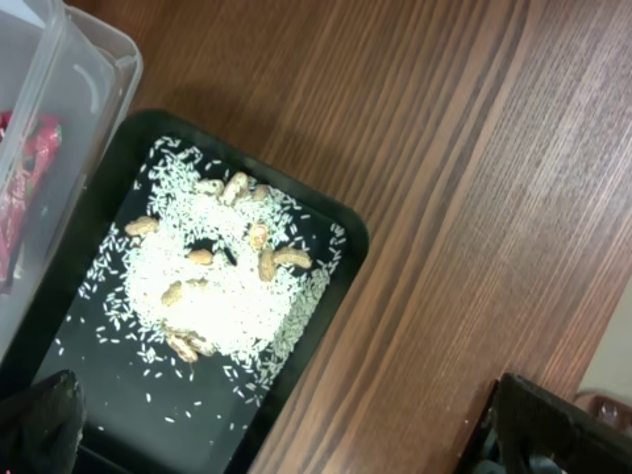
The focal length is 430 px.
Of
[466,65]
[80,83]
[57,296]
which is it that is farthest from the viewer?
[466,65]

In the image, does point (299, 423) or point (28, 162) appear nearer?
point (28, 162)

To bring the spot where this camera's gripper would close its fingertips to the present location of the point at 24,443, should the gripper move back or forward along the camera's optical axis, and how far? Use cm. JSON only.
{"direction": "back", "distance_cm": 2.3}

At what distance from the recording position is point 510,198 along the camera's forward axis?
331 millimetres

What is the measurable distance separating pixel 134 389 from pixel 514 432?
0.986 ft

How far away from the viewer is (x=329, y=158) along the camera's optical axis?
1.058ft

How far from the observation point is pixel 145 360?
12.54 inches

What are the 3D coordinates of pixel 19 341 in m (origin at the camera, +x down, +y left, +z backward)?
(0.075, 0.212, -0.289)

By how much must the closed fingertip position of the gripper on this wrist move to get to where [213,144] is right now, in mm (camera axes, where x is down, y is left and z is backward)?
(-100, 66, -203)

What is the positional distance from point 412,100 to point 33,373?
0.35 meters

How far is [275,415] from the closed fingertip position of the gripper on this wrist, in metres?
0.24

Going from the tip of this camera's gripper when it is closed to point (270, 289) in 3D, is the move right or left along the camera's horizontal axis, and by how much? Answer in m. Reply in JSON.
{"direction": "left", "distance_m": 0.028}

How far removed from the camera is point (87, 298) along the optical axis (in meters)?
0.32

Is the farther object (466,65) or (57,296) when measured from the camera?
(466,65)

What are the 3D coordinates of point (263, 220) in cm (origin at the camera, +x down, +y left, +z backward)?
(-1.2, 3.9, -31.9)

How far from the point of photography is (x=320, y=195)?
29.2 centimetres

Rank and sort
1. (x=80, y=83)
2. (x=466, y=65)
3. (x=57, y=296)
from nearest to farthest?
1. (x=80, y=83)
2. (x=57, y=296)
3. (x=466, y=65)

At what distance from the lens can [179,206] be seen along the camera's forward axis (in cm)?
31.6

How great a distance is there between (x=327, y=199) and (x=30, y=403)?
0.763 ft

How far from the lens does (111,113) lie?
310 millimetres

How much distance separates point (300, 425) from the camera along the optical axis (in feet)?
1.07

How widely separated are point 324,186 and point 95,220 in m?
0.17

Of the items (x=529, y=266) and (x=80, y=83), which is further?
(x=529, y=266)

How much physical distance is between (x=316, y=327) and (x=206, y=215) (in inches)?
4.62

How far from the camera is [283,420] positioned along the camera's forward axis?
0.33 metres

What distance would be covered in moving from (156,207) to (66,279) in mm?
84

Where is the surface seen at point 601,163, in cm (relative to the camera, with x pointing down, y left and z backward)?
(-5.5, -21.4, -33.3)
